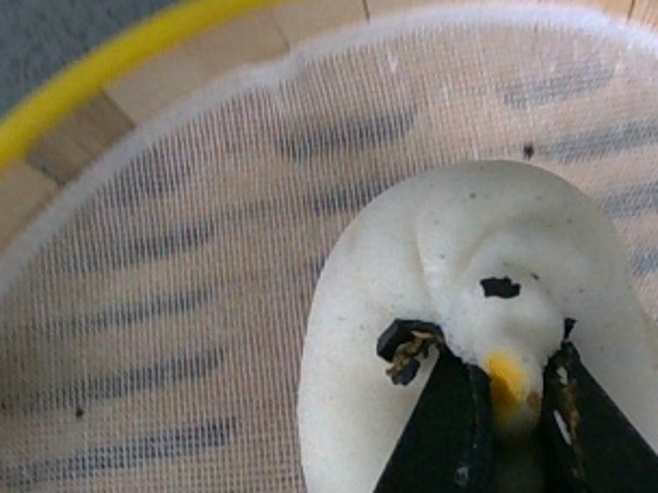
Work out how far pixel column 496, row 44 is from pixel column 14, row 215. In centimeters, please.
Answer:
~10.1 cm
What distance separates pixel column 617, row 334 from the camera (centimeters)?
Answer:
~9.4 cm
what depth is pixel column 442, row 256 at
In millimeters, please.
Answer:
~92 mm
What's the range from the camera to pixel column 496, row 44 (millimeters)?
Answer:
~171 mm
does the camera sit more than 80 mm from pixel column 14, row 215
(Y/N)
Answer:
Y
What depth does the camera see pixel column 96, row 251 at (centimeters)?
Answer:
~18.1 cm
